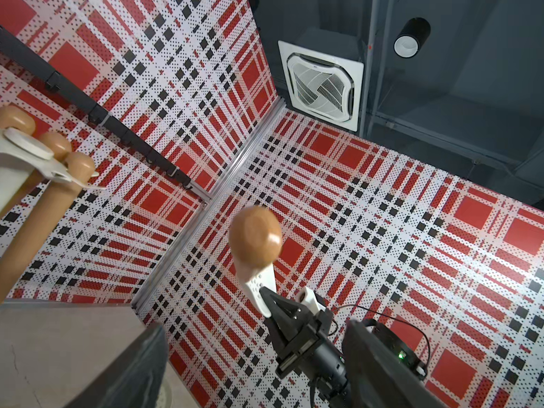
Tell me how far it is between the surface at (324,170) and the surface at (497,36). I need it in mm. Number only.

2538

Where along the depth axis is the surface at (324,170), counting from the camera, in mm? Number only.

853

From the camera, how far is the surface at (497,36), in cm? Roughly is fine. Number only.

218

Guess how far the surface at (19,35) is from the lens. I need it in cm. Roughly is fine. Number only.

35

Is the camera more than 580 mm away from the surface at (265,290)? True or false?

false

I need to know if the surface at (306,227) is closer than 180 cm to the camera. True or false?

true

